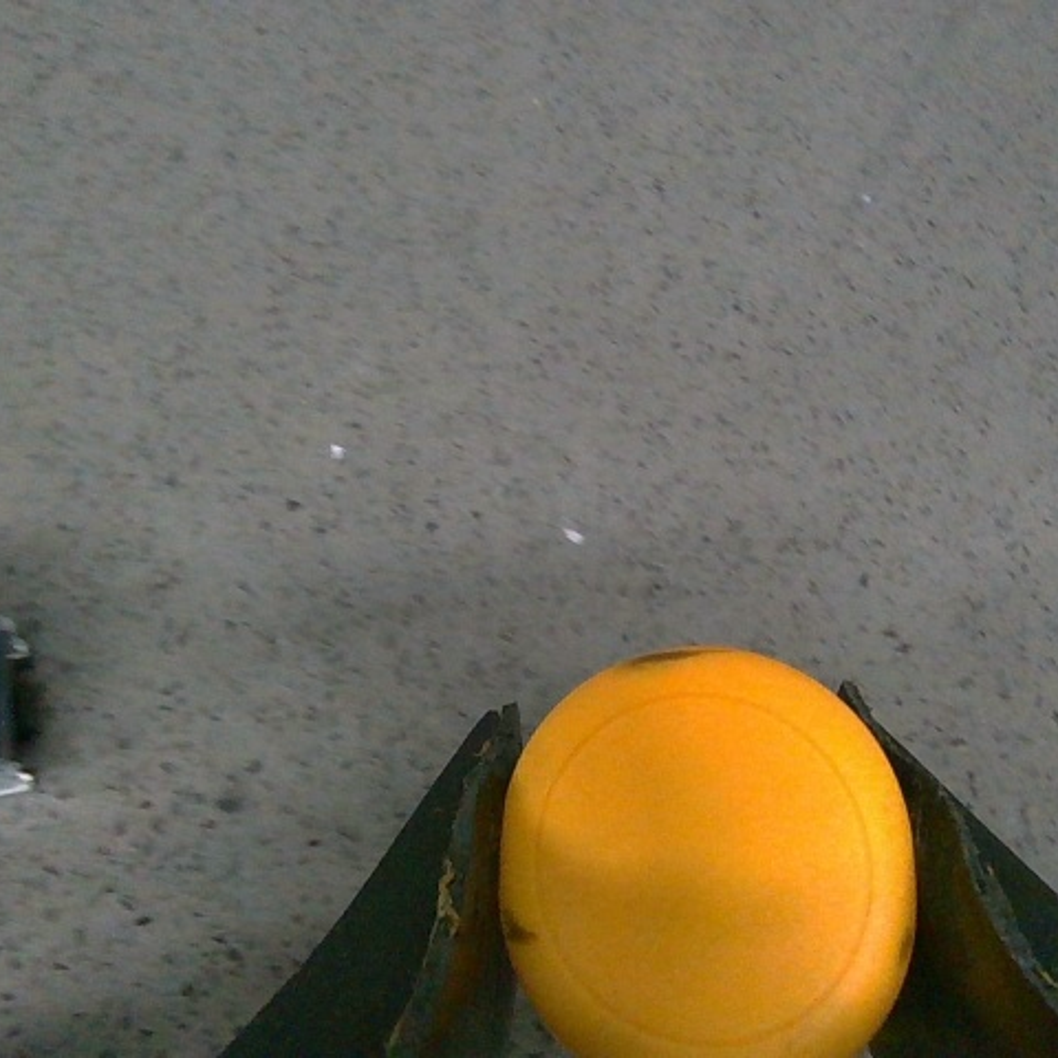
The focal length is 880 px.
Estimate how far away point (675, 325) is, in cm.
23.6
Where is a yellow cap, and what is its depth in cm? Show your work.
Pixel: (706, 887)
Edges: (503, 853), (911, 853)
Size in the image = 911 - 503 = 408 px
True size ≈ 3.5 cm
Depth = focal length · true size / size in the image = 880 · 3.5 / 408 = 7.5 cm
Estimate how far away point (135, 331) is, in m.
0.210
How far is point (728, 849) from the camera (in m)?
0.074
